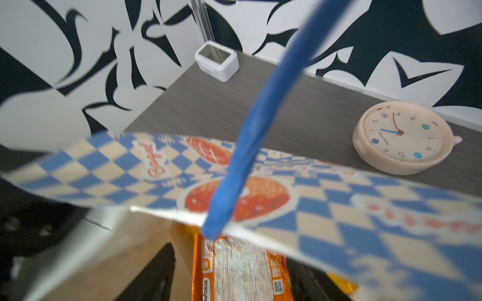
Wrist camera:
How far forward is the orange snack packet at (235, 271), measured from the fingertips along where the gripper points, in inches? 1.8
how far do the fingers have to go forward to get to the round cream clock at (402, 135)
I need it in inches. 8.1
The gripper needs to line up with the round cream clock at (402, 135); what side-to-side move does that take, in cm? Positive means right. 29.9
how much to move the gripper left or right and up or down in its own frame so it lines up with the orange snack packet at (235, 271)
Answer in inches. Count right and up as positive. [0.3, -4.0]
